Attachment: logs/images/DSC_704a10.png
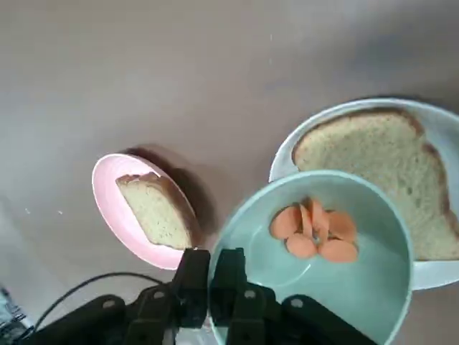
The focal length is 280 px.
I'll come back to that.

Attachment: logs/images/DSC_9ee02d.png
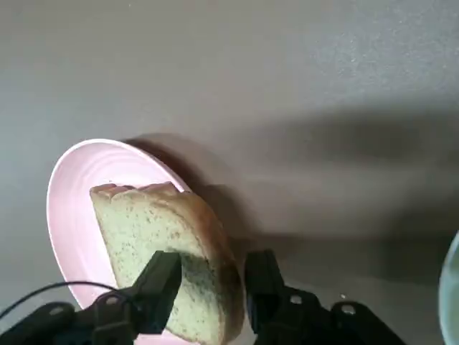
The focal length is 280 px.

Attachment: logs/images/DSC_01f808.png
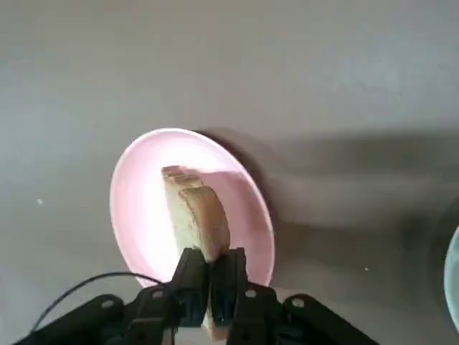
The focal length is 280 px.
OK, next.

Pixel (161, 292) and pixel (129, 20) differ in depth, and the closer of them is pixel (161, 292).
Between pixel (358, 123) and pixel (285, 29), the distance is 9.1 cm.
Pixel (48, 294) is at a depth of 50.8 cm.
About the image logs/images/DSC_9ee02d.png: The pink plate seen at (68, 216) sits 26.4 cm from the camera.
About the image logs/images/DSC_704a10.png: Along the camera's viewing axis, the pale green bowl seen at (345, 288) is 17.3 cm out.
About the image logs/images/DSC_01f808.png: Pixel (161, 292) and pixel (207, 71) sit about 20.5 cm from each other.
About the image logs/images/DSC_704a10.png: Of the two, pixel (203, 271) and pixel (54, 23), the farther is pixel (54, 23).
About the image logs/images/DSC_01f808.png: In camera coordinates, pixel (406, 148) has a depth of 19.0 cm.
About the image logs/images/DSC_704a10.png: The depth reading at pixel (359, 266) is 17.2 cm.
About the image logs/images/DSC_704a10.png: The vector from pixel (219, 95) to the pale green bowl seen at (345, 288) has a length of 20.5 cm.
